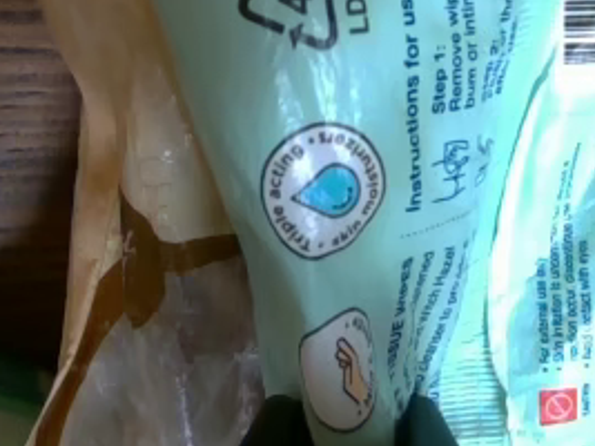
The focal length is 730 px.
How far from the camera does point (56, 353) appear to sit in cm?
14.3

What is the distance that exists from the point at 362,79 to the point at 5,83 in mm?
71

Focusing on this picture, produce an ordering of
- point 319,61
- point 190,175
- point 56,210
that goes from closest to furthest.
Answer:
point 319,61
point 190,175
point 56,210

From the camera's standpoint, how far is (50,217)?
128 mm

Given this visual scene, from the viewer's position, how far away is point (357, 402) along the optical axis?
0.253 ft

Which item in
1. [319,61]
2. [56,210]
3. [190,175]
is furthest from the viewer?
[56,210]

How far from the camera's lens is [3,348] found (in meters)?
0.14

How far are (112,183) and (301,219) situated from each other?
3.1 centimetres

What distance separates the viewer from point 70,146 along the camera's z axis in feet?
0.40

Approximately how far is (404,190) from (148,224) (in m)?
0.04

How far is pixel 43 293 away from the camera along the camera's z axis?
0.14 metres

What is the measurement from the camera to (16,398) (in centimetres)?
12.7

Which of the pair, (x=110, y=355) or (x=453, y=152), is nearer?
(x=453, y=152)

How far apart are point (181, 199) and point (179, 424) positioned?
0.03 metres

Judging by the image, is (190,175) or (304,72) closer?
(304,72)

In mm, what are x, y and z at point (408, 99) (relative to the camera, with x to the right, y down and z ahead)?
(11, -12, 69)

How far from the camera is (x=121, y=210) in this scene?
92mm

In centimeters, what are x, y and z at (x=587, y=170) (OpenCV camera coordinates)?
(3.4, -0.6, 8.3)

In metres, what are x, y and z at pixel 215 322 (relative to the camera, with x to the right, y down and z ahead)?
(-0.011, 0.013, 0.097)

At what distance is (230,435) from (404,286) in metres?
0.04

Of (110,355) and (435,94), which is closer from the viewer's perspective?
(435,94)

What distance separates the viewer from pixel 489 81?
7.2cm

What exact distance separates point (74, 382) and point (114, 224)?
2.6cm
